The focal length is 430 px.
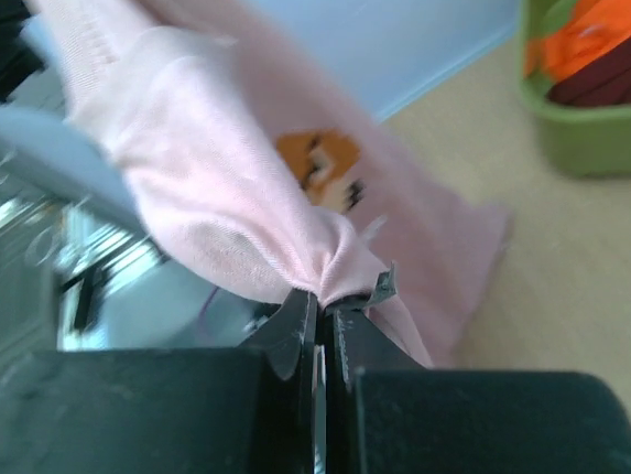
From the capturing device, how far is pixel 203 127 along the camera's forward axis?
0.17 metres

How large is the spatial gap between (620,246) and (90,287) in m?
1.01

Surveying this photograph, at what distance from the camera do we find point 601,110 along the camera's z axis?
0.43 meters

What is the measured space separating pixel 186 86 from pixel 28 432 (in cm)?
15.8

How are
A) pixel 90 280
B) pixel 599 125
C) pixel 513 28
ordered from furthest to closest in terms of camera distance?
1. pixel 90 280
2. pixel 513 28
3. pixel 599 125

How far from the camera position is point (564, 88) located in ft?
1.89

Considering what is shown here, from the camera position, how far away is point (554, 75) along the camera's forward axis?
2.020ft

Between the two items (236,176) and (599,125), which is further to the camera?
(599,125)

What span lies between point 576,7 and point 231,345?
30.24 inches

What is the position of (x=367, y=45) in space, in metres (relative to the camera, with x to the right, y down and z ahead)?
(0.088, -0.325, 0.724)

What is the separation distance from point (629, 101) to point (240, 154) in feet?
1.86

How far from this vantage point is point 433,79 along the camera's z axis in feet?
2.56

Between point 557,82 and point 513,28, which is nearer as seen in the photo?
point 557,82

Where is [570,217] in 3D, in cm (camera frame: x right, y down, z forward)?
(34.5, -2.6, 56.7)

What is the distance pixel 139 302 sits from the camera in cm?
89.0

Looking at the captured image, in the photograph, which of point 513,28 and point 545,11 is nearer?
point 545,11

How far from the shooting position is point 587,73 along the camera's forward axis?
0.57 m

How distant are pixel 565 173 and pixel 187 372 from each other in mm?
638

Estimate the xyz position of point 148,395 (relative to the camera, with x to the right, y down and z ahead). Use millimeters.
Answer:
(-13, 12, 33)

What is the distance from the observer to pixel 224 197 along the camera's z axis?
0.16m

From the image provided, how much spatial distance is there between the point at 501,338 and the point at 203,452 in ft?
1.91

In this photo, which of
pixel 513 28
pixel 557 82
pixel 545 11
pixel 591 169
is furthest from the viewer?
pixel 513 28

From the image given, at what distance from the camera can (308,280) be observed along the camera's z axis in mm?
135
